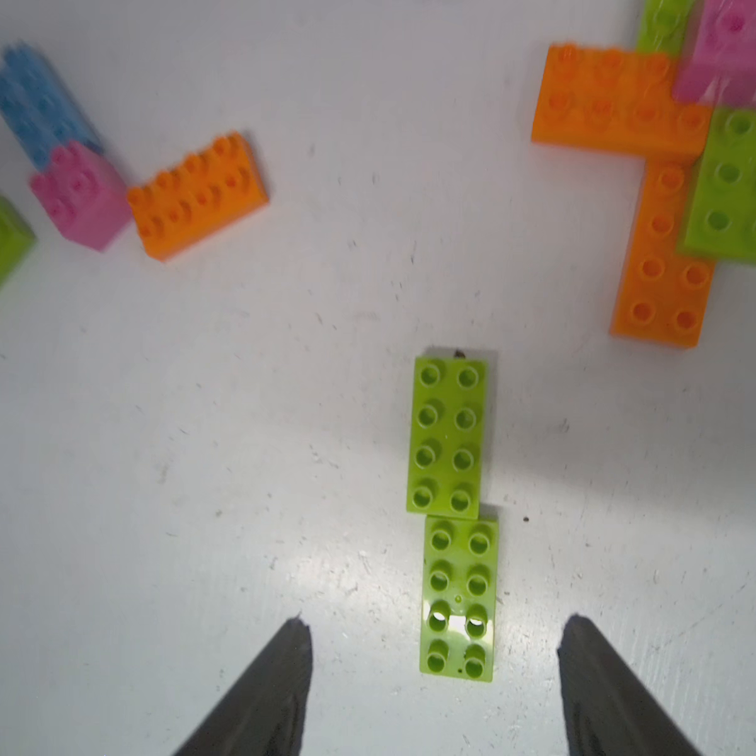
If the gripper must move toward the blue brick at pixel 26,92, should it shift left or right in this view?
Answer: left
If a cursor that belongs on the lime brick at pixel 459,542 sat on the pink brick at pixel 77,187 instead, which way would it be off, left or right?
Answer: left
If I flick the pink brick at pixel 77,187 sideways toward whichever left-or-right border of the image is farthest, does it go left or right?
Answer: right
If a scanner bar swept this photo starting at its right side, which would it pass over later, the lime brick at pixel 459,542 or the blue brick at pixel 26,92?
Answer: the blue brick
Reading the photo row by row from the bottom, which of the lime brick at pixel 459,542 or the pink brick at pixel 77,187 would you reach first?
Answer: the lime brick
